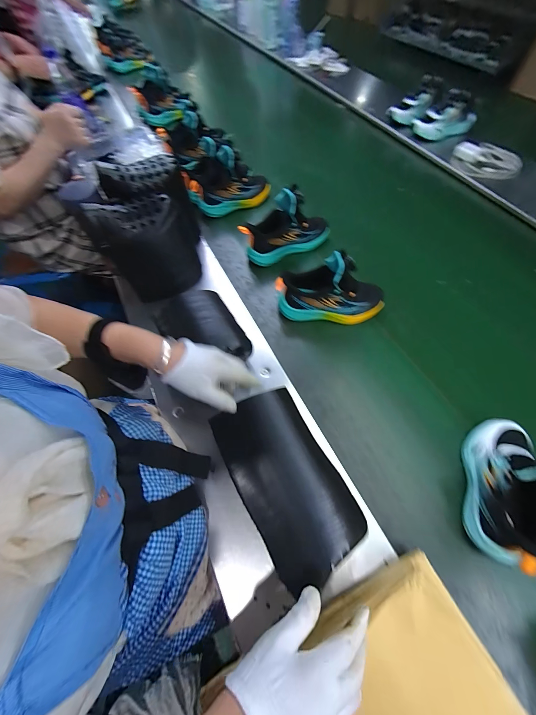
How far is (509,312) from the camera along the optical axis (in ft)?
2.004

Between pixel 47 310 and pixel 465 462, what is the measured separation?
0.641 metres

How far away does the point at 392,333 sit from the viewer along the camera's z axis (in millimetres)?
583

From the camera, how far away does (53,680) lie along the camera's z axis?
0.164 m

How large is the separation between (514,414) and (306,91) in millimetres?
1507

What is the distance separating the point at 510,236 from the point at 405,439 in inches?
24.10

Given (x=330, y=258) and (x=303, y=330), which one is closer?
(x=330, y=258)

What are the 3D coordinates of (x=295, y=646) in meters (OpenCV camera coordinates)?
(0.025, 0.263, 0.249)

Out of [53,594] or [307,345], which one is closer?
[53,594]

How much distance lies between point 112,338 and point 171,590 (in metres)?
0.307

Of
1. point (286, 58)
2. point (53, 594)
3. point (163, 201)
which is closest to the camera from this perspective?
point (53, 594)

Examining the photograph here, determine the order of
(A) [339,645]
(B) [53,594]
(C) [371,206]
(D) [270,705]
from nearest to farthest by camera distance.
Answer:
(B) [53,594] → (D) [270,705] → (A) [339,645] → (C) [371,206]

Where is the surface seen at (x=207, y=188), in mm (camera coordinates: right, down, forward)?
(-159, -444, 720)

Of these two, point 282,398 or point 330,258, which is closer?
point 282,398

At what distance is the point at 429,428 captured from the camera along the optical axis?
1.627ft

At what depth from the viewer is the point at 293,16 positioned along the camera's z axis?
1276 millimetres

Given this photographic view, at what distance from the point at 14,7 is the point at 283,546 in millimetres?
2769

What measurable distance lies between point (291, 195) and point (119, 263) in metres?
0.377

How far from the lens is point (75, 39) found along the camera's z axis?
1.528m

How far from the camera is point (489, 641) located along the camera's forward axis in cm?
35.2

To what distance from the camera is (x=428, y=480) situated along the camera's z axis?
0.458 metres

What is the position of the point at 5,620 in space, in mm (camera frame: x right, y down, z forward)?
(-150, 150, 156)

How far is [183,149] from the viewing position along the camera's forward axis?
82.7 centimetres
